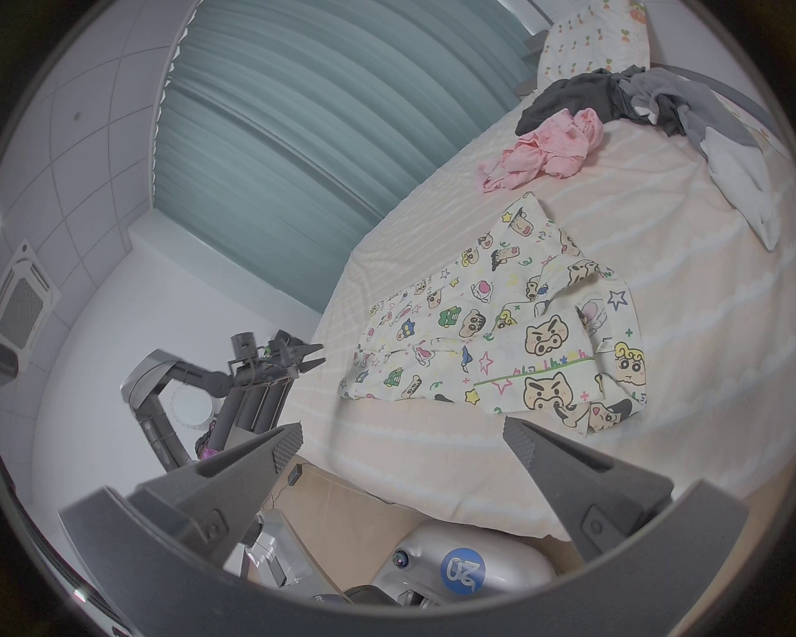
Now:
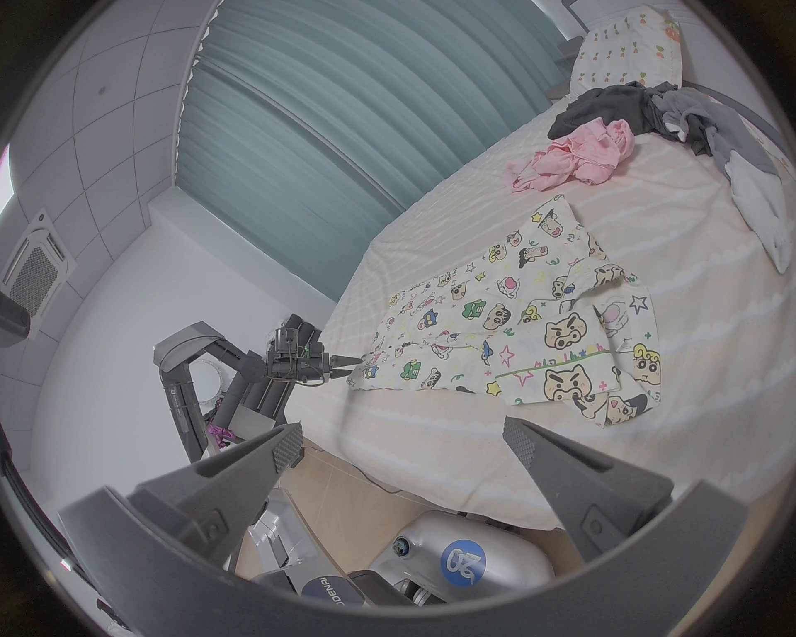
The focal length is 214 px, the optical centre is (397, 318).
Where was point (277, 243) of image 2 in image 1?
[258, 259]
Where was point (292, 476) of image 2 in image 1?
[291, 495]
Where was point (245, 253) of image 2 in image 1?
[227, 272]
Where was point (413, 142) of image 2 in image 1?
[387, 149]
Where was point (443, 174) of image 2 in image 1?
[418, 180]
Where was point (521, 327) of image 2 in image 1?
[499, 332]
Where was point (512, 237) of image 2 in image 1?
[483, 239]
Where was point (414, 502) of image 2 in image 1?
[414, 512]
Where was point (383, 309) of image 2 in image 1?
[364, 320]
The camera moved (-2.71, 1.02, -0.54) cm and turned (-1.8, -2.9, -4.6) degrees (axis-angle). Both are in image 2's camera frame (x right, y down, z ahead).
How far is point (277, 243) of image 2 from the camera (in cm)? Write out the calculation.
In image 1: (258, 259)
Lens distortion: too large to triangulate
Depth by eye ≈ 216.9 cm
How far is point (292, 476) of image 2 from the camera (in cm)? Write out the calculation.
In image 1: (291, 495)
Lens distortion: too large to triangulate
Depth by eye ≈ 140.0 cm
